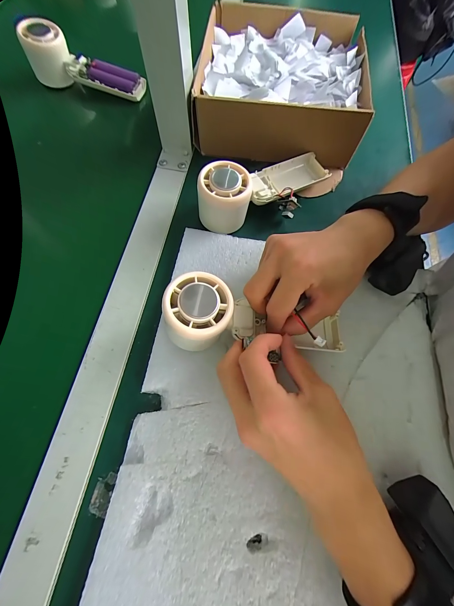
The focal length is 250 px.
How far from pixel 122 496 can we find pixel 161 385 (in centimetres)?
8.5

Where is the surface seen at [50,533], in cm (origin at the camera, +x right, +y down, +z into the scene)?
(-13.6, 17.7, 19.5)

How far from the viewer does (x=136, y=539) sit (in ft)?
0.62

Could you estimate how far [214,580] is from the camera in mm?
181

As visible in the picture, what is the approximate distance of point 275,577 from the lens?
0.18 metres

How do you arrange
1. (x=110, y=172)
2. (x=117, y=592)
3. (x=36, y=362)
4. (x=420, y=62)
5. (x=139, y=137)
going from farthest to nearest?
1. (x=420, y=62)
2. (x=36, y=362)
3. (x=110, y=172)
4. (x=139, y=137)
5. (x=117, y=592)

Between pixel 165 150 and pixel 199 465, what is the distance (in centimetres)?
36.4

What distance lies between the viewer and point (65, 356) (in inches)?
24.54

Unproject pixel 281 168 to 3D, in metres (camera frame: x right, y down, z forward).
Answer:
(0.067, -0.166, 0.313)

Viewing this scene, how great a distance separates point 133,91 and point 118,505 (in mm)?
499

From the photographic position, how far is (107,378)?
236mm

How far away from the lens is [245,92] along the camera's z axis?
12.10 inches

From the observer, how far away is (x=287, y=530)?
0.20 metres

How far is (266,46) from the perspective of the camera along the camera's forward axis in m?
0.34

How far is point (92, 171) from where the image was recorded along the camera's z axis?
0.49m

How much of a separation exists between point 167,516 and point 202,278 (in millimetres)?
187

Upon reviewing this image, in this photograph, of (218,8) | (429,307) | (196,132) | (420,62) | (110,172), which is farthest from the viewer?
(420,62)

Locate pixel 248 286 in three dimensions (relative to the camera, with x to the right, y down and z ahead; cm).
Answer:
(1.8, -1.4, 21.1)

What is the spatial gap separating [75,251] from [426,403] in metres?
0.68

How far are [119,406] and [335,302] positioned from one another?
20.9 centimetres

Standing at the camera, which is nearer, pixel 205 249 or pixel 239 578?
pixel 239 578

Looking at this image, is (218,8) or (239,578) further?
(218,8)

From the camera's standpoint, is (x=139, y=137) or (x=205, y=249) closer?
(x=205, y=249)
